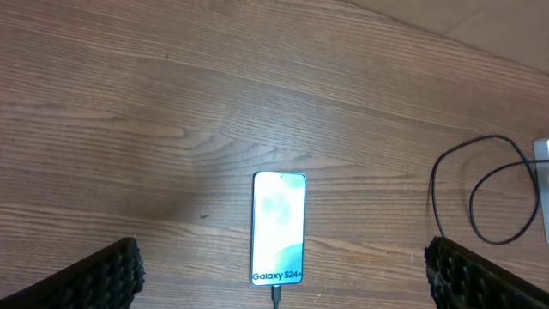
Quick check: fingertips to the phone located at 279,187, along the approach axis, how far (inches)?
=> 10.3 inches.
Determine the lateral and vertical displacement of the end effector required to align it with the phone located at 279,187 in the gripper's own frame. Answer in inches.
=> Right: 0.2 inches, then down: 5.6 inches.
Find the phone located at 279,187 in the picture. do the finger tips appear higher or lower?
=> Lower.
